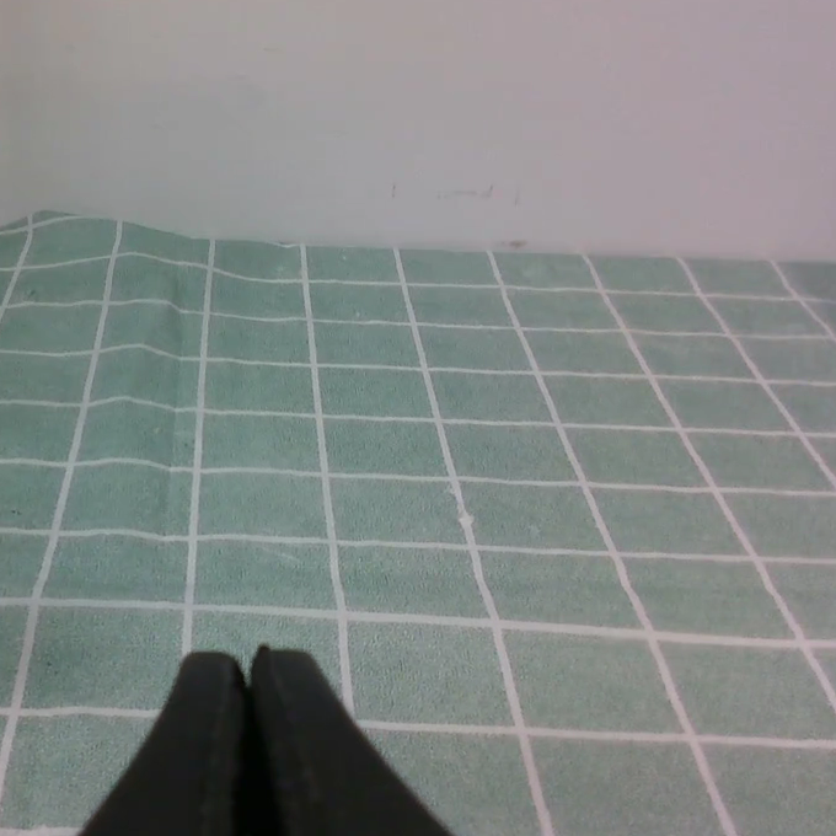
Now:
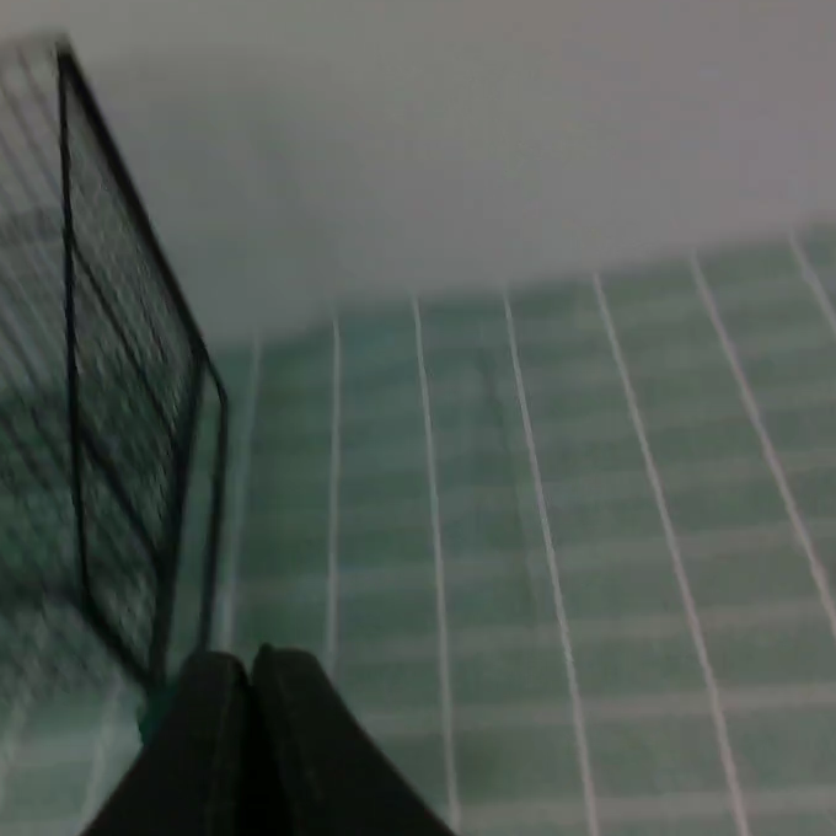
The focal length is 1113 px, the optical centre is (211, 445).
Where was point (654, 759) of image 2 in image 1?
hidden
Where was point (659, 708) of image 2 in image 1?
[274, 613]
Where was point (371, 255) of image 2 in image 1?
[81, 151]
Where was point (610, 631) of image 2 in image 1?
[240, 536]
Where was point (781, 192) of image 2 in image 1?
[490, 197]
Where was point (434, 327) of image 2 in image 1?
[130, 251]
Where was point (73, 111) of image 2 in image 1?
out of view
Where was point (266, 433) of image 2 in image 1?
out of view
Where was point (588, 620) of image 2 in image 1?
[219, 523]
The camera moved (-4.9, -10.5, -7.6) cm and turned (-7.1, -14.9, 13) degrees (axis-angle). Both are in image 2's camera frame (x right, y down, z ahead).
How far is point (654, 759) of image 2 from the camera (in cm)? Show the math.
In image 1: hidden, so can't triangulate
Depth ≈ 41.0 cm
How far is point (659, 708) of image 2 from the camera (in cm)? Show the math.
In image 1: (274, 613)
Lens distortion: small
Without the rotation = (274, 613) rotated by (7.1, 14.9, -13) degrees = (594, 426)
Disparity in y = 426 − 708 = -282 px
Pixels from centre = 426 − 445 = -19 px
Depth = (focal length × move down − pixels from centre × move ahead) ÷ disparity = (1113 × (-10.5) − (-19) × (-7.6)) ÷ (-282) = (-11686.5 − 144.4) ÷ (-282) = -11830.9 ÷ (-282) = 42.0 cm
